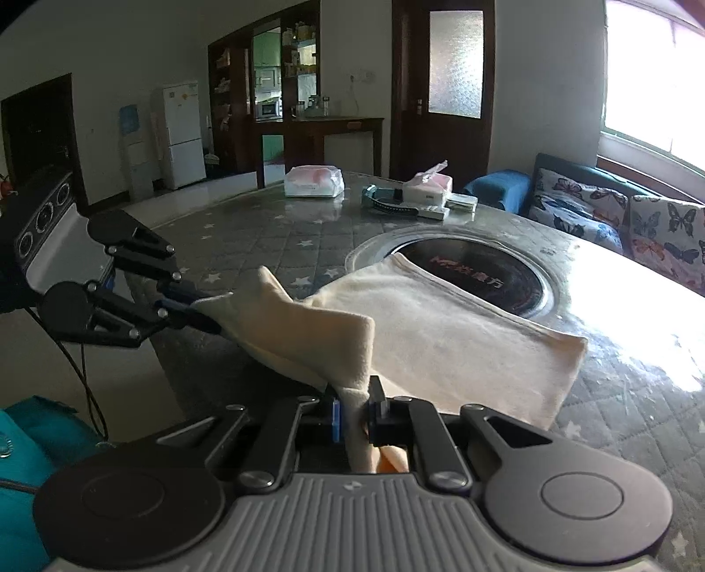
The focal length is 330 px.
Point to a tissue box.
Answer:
[430, 183]

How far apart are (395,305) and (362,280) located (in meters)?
0.061

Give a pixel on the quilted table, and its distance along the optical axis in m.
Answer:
(273, 247), 0.515 m

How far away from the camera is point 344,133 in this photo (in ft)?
8.400

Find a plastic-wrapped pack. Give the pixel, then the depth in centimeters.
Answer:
(313, 181), 71.9 centimeters

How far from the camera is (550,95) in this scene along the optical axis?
1569mm

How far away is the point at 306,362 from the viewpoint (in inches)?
6.36

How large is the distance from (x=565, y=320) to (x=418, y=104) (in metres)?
2.773

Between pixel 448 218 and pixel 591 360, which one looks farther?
pixel 448 218

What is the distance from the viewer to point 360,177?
916 mm

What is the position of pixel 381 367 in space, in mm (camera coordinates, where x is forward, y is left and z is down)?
(296, -26, 57)

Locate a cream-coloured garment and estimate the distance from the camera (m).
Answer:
[441, 335], 0.333 m

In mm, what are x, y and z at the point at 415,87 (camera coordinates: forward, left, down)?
(2377, -548, -1902)

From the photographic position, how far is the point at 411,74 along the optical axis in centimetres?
230.4

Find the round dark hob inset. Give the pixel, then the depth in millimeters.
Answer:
(485, 273), 455 millimeters

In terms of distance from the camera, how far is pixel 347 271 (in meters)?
0.449

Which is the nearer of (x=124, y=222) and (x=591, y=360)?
(x=124, y=222)

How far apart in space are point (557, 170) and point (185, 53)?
4.814 meters

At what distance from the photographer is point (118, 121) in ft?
9.736

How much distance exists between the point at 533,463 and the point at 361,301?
1.075 ft

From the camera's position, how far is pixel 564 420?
0.772 feet
